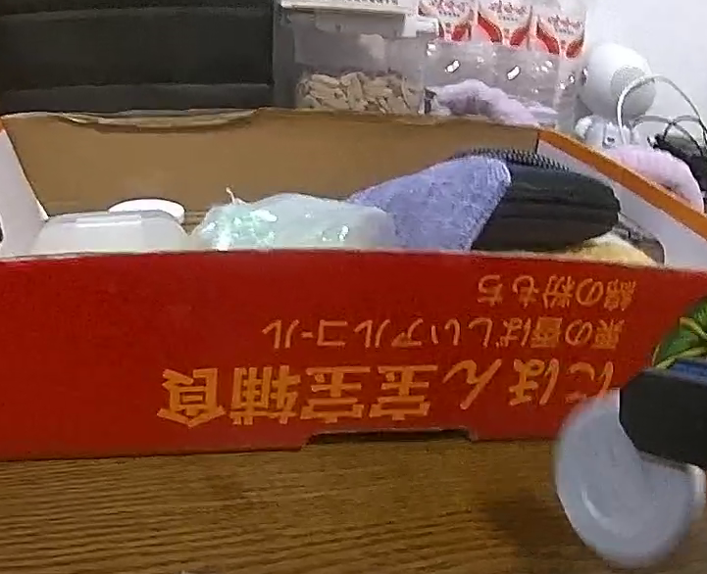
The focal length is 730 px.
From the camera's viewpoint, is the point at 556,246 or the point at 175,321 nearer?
the point at 175,321

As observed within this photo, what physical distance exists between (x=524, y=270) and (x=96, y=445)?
0.459 feet

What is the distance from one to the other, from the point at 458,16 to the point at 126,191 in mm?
381

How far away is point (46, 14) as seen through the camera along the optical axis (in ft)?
1.639

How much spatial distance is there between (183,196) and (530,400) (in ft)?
0.809

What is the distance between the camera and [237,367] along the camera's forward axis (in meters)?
0.208

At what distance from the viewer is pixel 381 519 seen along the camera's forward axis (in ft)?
0.673

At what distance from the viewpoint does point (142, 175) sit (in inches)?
15.71

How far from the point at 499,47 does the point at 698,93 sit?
30.0cm

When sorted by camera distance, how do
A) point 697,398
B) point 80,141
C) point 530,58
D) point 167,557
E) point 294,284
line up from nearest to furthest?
point 697,398 → point 167,557 → point 294,284 → point 80,141 → point 530,58

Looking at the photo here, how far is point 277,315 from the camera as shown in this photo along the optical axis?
203mm

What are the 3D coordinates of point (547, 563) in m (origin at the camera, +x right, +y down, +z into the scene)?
(0.059, 0.076, 0.196)

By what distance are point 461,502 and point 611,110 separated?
588mm

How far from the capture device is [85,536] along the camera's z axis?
0.596 ft

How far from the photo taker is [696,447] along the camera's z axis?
0.142 metres

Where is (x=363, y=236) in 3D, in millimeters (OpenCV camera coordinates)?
(3, -15, 224)

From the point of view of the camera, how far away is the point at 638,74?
2.232 feet

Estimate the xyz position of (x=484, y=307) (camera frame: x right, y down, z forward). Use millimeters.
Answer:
(40, 5, 219)

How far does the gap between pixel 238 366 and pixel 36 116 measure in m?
0.242

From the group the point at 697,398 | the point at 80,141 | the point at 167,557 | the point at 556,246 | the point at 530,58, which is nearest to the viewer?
the point at 697,398

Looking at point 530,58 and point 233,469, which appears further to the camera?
point 530,58

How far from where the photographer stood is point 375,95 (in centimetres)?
56.9

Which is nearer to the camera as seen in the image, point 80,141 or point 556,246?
point 556,246
